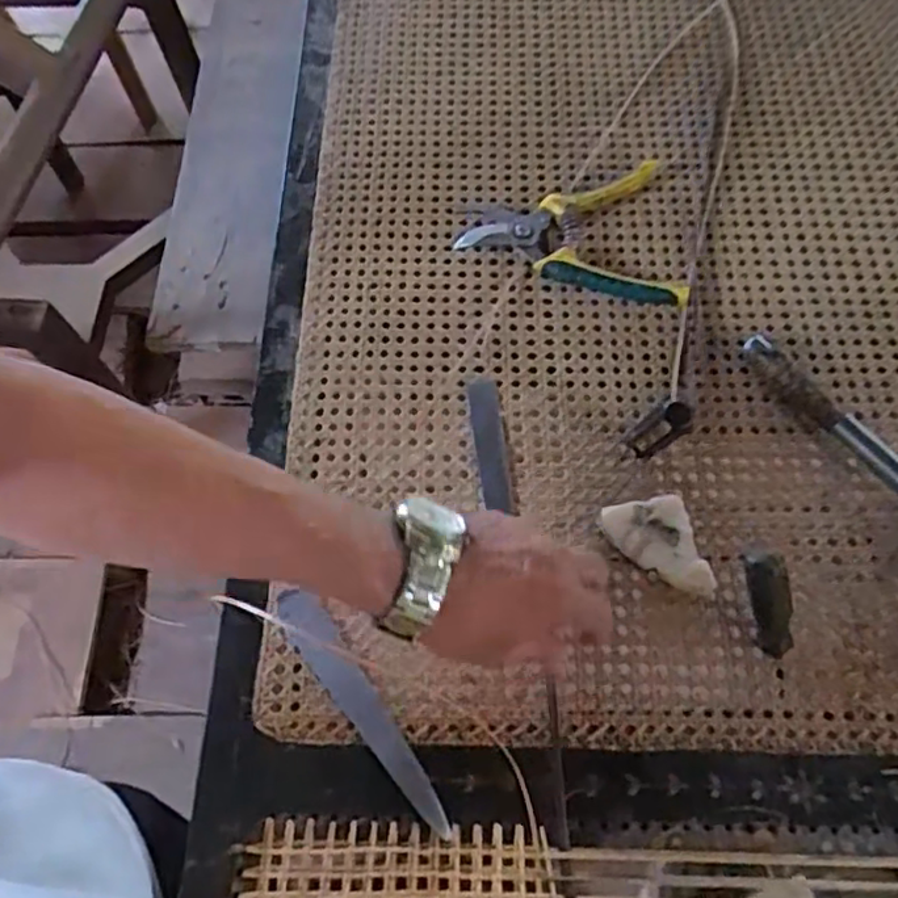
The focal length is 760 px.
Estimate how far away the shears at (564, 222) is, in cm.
63.4
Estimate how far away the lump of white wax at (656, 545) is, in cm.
52.4
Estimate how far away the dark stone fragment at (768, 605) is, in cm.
47.6
